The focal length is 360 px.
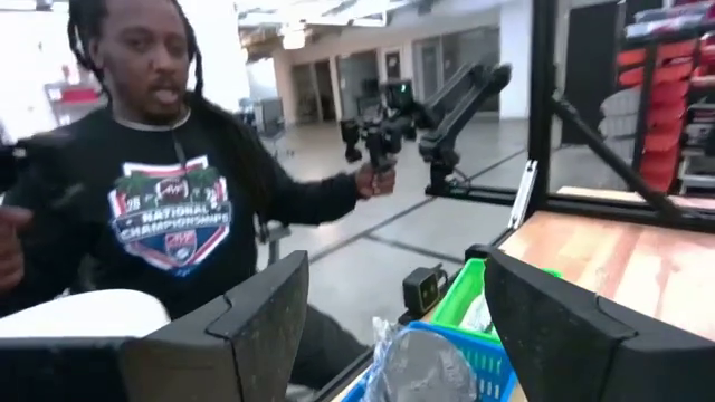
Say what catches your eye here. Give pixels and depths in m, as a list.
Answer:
- person (168, 212): 0.653 m

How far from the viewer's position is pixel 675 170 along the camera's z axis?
208.0cm

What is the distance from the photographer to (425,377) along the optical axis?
0.882ft

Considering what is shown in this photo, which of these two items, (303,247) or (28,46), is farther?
(28,46)

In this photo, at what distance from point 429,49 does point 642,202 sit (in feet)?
15.983

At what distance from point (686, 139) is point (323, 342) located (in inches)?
29.99

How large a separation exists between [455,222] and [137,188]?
2.478 metres

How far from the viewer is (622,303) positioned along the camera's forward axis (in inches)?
17.53

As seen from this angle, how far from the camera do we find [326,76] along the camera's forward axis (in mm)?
5113

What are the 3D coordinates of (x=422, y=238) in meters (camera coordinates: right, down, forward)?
(0.464, 0.261, 2.624)

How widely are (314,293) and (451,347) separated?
74.19 inches

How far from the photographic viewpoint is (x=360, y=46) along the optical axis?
16.641ft

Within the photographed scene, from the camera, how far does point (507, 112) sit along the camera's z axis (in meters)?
5.073

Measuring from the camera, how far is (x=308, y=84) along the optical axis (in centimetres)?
513.7

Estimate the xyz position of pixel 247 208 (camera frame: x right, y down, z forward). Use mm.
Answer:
(-238, 12, 767)

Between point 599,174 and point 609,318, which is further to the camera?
point 599,174

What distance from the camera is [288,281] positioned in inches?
3.31

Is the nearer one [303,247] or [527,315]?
[527,315]
